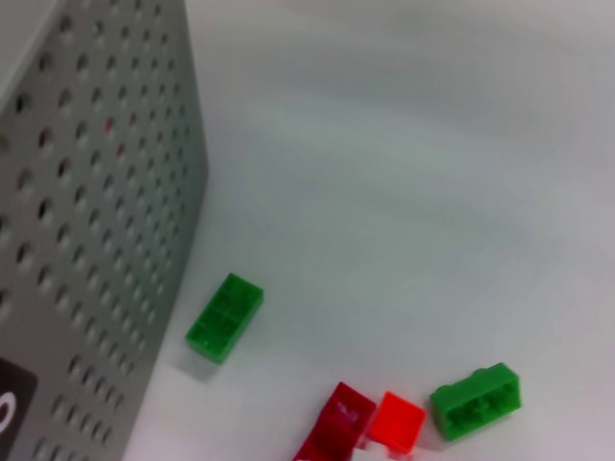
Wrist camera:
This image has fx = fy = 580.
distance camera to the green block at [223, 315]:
22 cm
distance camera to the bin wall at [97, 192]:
14 cm
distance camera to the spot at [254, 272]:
24 cm
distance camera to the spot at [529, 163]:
27 cm
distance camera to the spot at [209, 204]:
26 cm
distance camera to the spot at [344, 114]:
28 cm
